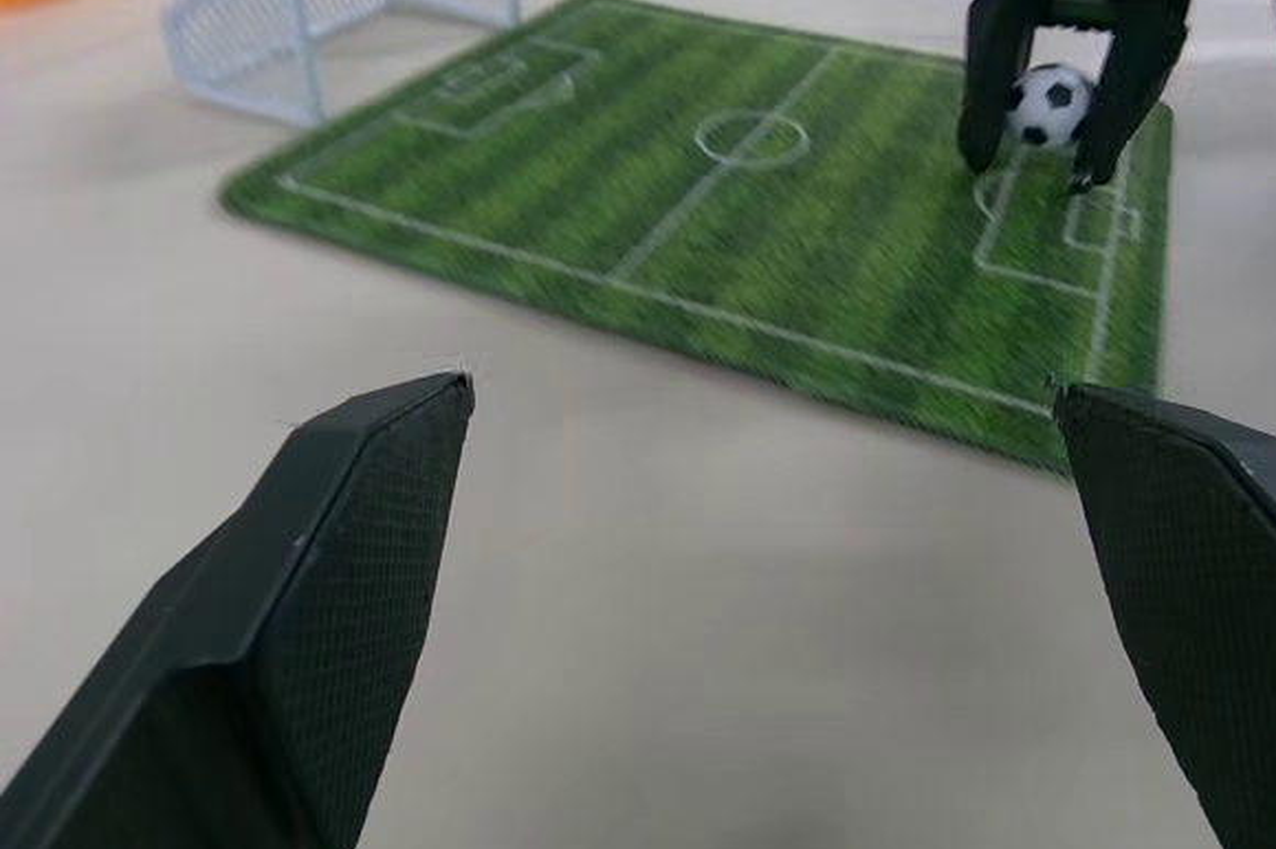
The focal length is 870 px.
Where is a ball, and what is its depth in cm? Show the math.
Pixel: (1048, 104)
Opposite edges: (1035, 146), (1062, 64)
Apparent size = √((1062 − 1035)² + (146 − 64)²) = 86 px
Physical size ≈ 2.2 cm
Distance from the camera = focal length × physical size / apparent size = 870 × 2.2 / 86 = 22.3 cm
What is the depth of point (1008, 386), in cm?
17.4
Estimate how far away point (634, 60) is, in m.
0.305
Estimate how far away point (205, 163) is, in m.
0.242
